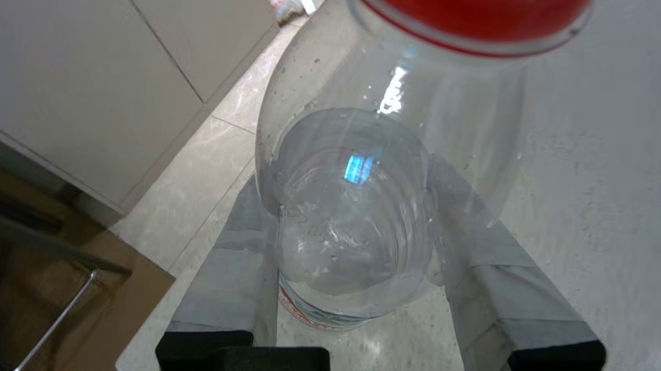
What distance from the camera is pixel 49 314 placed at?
47.85 inches

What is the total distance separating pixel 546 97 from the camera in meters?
0.28

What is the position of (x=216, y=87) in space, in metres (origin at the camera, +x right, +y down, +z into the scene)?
(-0.467, -0.402, 1.472)

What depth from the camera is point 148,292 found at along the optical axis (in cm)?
119.2

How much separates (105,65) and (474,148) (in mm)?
1191

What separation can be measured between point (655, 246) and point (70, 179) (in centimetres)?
140.1

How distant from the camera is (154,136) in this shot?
1.34 m

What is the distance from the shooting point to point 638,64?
0.908 feet

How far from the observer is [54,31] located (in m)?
0.94

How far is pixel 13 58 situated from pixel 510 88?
1157mm

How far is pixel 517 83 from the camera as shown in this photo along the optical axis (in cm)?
28.9

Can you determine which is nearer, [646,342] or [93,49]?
[646,342]

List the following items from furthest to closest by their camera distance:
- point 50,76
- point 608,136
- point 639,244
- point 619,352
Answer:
1. point 50,76
2. point 608,136
3. point 639,244
4. point 619,352

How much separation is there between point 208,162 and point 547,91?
4.268ft

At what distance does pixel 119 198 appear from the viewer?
1325mm

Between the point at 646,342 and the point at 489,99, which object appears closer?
the point at 646,342

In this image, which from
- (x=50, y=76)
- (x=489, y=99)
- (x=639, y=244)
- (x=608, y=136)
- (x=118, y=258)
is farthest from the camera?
(x=118, y=258)

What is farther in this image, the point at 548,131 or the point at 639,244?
the point at 548,131

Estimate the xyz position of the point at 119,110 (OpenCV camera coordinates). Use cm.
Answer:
(-70.5, -25.2, 118.9)

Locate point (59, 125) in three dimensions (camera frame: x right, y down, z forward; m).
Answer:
(-0.814, -0.180, 1.059)

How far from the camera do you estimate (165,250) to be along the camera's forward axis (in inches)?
50.39

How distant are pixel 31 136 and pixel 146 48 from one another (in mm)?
432

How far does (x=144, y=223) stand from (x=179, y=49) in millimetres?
659
